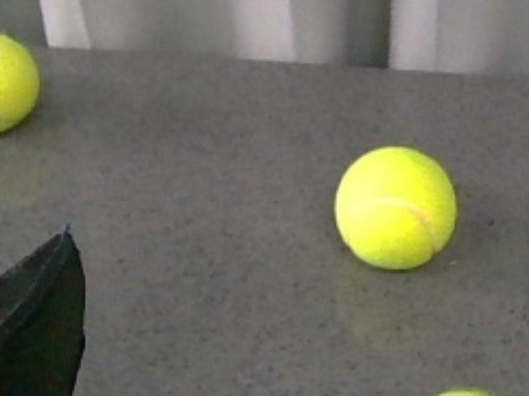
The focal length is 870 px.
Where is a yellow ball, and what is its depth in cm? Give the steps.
Pixel: (396, 206)
Opposite edges: (395, 147), (395, 268)
Span in pixels = 268 - 147 = 121 px
True span ~ 6.5 cm
Distance from the camera = focal length * true span / span in pixels = 870 * 6.5 / 121 = 46.7 cm
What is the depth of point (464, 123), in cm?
62.5
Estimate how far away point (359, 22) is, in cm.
70.6
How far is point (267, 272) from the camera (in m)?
0.489
